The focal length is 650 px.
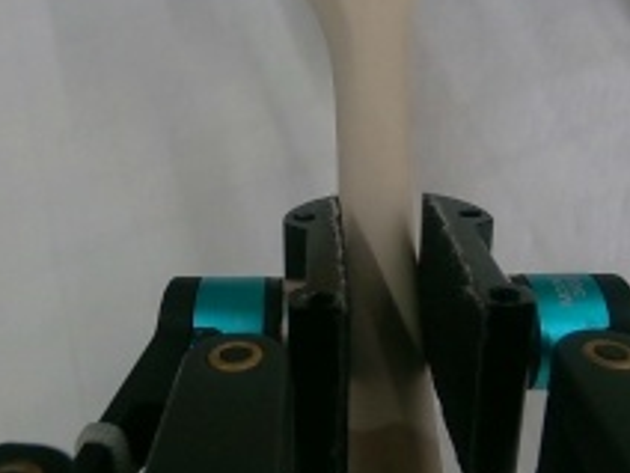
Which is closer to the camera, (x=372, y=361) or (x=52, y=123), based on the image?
(x=372, y=361)

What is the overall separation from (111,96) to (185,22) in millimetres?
35

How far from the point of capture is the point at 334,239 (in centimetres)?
8.8

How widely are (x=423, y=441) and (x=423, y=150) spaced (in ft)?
0.34

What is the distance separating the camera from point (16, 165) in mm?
191

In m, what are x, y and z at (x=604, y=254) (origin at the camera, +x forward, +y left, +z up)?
(0.157, -0.070, -0.004)

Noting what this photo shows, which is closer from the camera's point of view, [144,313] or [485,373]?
[485,373]

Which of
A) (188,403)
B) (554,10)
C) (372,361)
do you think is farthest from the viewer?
(554,10)

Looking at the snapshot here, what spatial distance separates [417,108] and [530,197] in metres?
0.04

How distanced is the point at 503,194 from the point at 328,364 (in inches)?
4.27

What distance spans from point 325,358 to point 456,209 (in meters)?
0.04

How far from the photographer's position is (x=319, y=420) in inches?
2.92

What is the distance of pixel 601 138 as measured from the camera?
6.70 inches

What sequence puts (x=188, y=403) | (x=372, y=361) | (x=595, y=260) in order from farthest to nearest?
(x=595, y=260), (x=372, y=361), (x=188, y=403)

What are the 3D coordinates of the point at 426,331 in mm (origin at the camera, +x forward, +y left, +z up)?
(92, -16, -14)

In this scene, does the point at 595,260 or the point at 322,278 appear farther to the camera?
the point at 595,260

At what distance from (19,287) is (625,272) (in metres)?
0.15

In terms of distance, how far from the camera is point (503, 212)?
6.48 inches

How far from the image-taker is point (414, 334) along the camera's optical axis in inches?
3.68

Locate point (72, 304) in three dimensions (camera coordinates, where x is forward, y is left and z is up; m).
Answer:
(0.169, 0.063, -0.018)

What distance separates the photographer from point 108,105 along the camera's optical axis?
0.643 feet

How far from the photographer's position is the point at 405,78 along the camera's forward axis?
0.12 metres

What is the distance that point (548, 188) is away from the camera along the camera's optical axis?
0.17 meters
